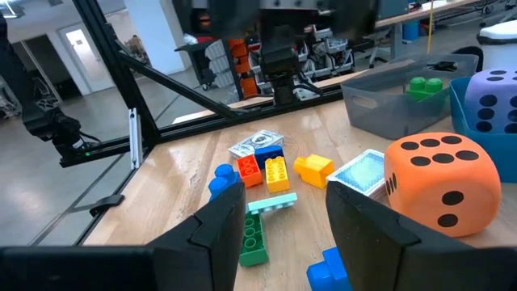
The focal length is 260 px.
In a coordinate system for this image where y increases upward, would the green brick seen at (254, 257) get a higher y value than the big orange spotted die seen at (440, 172)?
no
If the gripper ignored the item closer to the image's bottom edge, which of the big orange spotted die seen at (440, 172) or the green brick seen at (254, 257) would it pick?
the big orange spotted die
Working rightmost-first in the camera view, which should be grasped before the other, the big orange spotted die seen at (440, 172) or the green brick seen at (254, 257)?
the big orange spotted die
If the image were rotated 180 degrees, which side of the big orange spotted die seen at (440, 172) would the green brick seen at (254, 257) be on, left or right?
right
